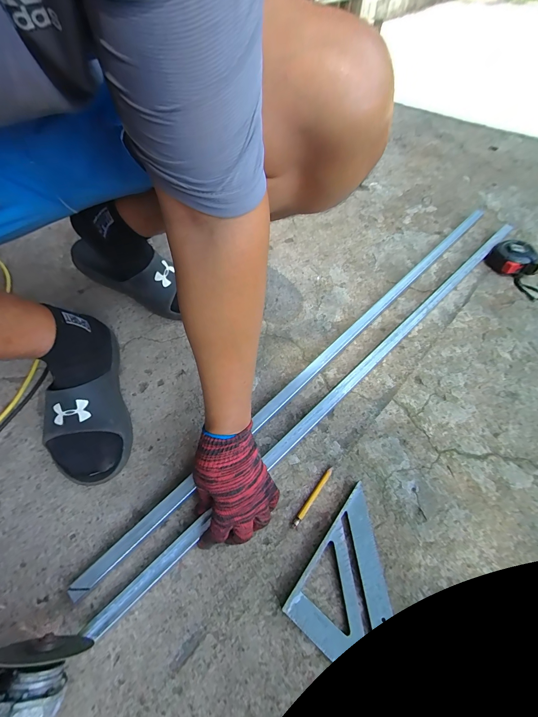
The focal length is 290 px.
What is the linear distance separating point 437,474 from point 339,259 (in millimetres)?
471

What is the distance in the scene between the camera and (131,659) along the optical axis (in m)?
0.33

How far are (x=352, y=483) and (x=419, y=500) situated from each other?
93mm

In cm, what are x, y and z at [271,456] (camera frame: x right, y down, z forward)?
(0.4, 14.2, 41.9)

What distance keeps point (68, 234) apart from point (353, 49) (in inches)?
29.18

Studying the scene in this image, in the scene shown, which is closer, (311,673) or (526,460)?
(311,673)

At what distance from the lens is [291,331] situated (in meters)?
0.56

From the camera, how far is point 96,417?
1.349ft

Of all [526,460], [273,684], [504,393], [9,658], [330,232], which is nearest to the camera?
[9,658]

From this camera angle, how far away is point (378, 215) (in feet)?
2.42

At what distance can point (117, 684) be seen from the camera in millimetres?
315

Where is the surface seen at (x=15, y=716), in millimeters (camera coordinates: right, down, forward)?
(-213, 300, 242)

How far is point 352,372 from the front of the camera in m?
0.49

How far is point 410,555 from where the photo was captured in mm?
374

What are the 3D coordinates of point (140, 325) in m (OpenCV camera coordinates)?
(-0.254, -0.065, 0.570)

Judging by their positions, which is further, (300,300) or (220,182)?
(300,300)

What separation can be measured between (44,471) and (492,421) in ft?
2.28

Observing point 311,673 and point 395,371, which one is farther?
point 395,371

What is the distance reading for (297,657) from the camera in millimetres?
325

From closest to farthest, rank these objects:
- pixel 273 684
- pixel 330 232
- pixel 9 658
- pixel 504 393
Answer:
pixel 9 658
pixel 273 684
pixel 504 393
pixel 330 232

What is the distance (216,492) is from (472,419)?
1.362 ft

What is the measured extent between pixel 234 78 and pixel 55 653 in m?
0.50

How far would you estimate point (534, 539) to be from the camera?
0.38 metres
